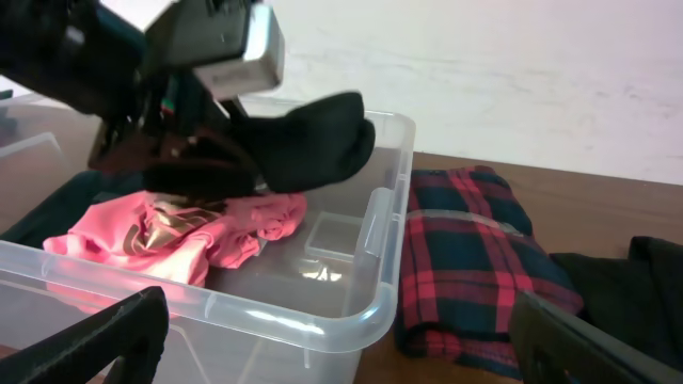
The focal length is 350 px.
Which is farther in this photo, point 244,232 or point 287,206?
point 287,206

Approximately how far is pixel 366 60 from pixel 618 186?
0.441 meters

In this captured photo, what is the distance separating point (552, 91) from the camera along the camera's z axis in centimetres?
52.7

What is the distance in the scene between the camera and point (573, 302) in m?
0.263

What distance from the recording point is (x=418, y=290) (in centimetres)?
26.3

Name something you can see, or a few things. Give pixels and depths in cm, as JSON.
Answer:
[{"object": "black knit garment", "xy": [315, 139], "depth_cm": 24.2}]

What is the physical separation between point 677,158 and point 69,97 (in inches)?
30.06

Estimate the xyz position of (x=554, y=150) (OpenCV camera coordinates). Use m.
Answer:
(0.357, -0.066, 0.568)

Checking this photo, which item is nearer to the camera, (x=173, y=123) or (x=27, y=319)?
(x=173, y=123)

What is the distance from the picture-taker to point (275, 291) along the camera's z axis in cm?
31.0

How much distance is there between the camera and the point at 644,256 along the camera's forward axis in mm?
338

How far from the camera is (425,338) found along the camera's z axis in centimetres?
25.9

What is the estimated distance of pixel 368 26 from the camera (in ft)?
1.735

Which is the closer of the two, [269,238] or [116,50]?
[116,50]

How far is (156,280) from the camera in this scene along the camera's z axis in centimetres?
17.1

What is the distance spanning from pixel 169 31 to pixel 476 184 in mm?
339

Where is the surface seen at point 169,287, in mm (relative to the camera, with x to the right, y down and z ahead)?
(-82, 47, 167)
